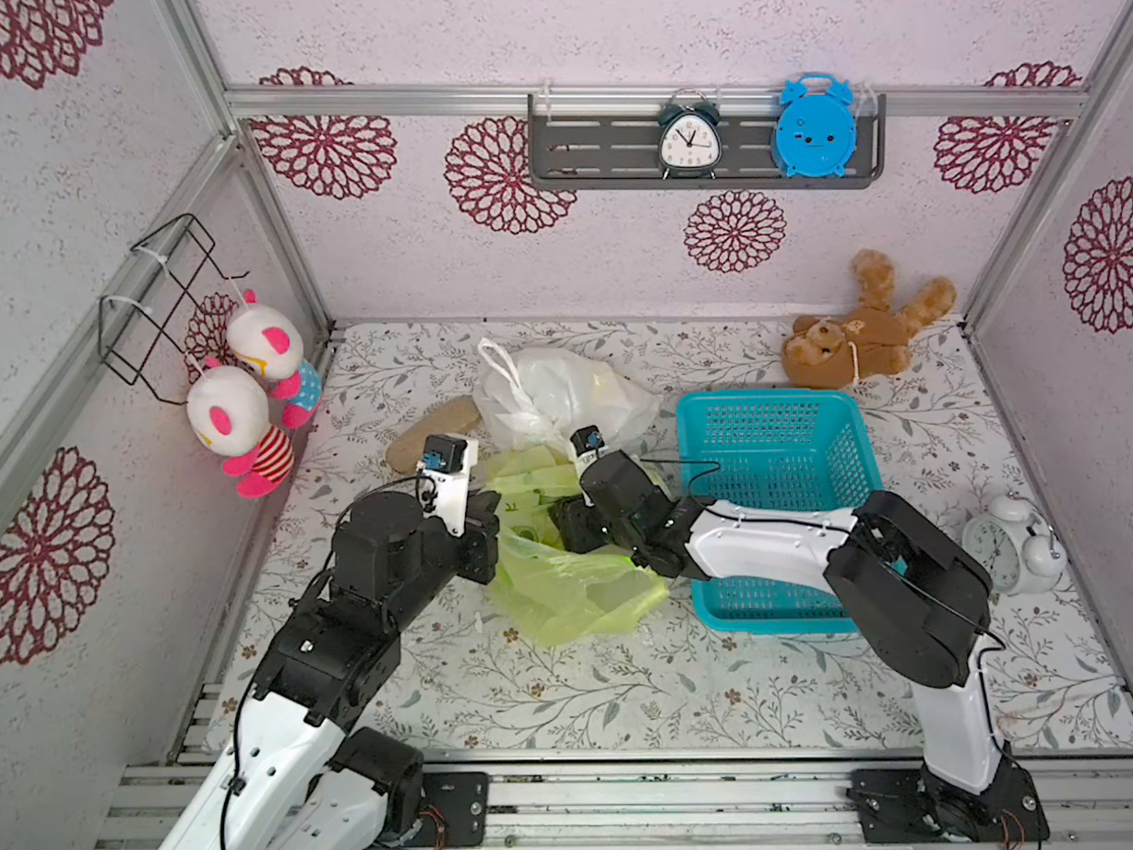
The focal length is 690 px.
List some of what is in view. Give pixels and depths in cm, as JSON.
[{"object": "black wire rack", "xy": [149, 317], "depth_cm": 76.9}, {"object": "brown teddy bear", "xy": [821, 355], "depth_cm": 107.5}, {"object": "blue alarm clock", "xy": [815, 126], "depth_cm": 91.7}, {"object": "dark green alarm clock", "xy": [689, 137], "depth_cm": 91.5}]
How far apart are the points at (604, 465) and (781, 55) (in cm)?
60.5
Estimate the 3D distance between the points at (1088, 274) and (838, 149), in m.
0.426
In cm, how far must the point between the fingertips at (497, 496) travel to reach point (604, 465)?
12.1
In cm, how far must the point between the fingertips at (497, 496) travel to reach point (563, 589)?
12.3
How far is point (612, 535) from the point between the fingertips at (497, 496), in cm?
14.3
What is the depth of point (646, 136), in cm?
93.8
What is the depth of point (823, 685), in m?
0.843
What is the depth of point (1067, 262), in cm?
104.6
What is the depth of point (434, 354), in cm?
119.3
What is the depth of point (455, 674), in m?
0.853
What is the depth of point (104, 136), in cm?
75.4
